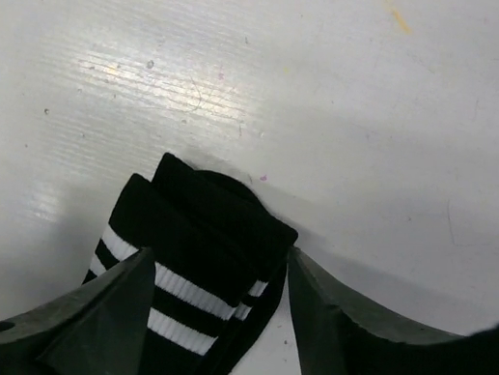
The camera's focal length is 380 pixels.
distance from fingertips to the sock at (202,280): 0.03 m
